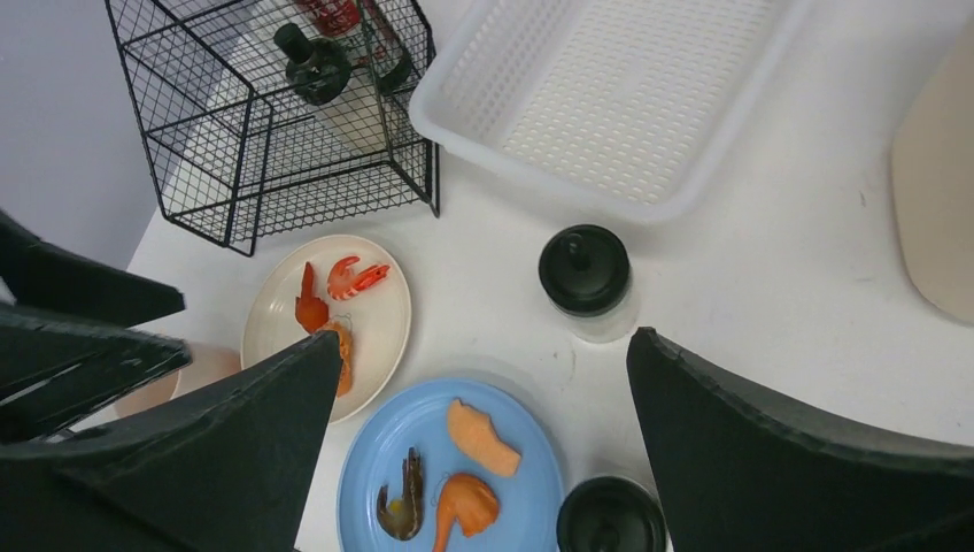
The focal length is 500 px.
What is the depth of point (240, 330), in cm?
56.3
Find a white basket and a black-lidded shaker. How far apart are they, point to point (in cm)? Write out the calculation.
White basket: pixel (621, 104), depth ≈ 49.3 cm
Black-lidded shaker: pixel (585, 269), depth ≈ 33.2 cm
Gap in the image plane ≈ 18.2 cm
Depth gap = 49.3 − 33.2 = 16.1 cm
Straight-line distance = √(gap in the image plane² + depth gap²) = √(18.2² + 16.1²) = 24.3 cm
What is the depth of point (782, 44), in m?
0.351
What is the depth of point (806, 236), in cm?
40.2
